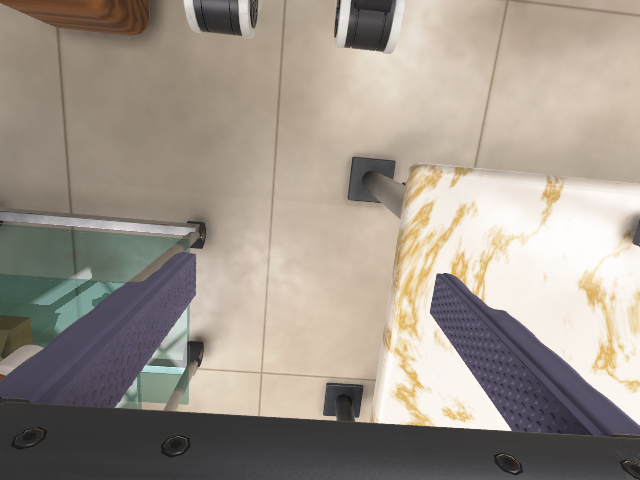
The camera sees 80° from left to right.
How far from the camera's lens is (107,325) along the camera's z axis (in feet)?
0.393

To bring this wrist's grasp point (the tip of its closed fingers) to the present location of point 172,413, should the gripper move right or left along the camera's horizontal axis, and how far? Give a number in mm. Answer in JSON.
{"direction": "left", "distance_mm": 26}

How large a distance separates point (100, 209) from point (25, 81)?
0.388 meters

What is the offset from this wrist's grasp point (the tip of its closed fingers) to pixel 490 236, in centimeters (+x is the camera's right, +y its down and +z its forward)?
(18.4, -2.8, 19.8)

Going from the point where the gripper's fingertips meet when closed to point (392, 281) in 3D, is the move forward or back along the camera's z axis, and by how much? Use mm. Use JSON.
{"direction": "forward", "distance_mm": 226}

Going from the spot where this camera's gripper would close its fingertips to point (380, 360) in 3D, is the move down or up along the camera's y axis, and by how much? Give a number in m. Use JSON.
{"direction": "down", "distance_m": 0.122}

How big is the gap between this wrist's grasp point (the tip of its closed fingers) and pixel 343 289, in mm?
1038

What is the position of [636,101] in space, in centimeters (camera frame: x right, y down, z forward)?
(92.4, -40.4, 110.9)

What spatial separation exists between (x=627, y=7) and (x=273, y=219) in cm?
115.0

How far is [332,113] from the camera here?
109.1 cm

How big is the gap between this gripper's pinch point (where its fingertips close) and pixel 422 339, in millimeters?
272

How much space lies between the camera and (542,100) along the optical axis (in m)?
1.100

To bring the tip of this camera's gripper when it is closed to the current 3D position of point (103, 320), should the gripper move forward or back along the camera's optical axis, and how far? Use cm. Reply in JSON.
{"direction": "back", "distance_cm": 8.4}

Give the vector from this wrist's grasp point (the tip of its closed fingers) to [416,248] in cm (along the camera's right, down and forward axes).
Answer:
(10.5, -1.5, 19.9)

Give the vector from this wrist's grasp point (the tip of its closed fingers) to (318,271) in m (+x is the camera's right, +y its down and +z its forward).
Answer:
(-0.003, 0.077, 1.007)

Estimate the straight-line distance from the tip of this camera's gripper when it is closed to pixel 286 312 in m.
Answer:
1.068

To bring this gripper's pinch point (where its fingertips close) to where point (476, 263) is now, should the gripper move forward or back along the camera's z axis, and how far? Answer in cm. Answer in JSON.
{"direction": "forward", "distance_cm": 20.6}

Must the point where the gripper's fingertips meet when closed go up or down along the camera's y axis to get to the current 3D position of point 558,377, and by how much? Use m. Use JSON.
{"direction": "down", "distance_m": 0.018}

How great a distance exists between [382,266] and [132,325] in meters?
1.122

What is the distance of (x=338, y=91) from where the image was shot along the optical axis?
1.077 m
